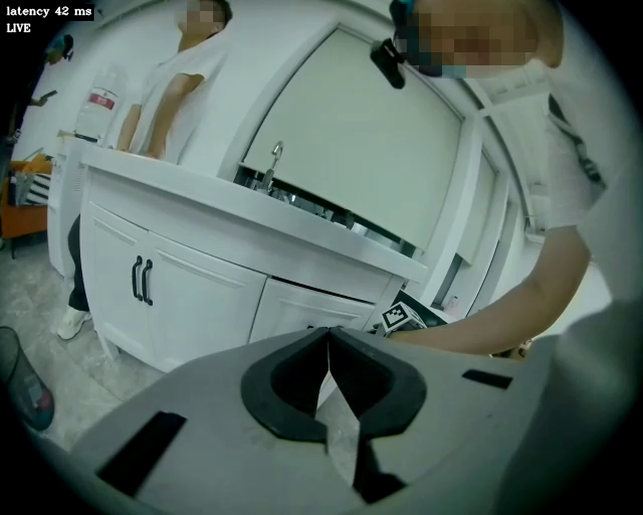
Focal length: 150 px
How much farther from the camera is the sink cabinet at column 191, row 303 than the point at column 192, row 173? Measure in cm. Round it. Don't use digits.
nine centimetres
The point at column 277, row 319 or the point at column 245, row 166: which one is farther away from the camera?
the point at column 245, row 166
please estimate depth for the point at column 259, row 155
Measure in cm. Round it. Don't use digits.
seventy-five centimetres
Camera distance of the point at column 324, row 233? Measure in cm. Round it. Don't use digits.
twenty-seven centimetres
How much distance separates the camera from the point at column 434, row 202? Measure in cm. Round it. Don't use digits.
one hundred ten centimetres
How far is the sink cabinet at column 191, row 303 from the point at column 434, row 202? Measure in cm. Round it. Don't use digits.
one hundred fifty-nine centimetres
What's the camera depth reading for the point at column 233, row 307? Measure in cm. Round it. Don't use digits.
thirty centimetres
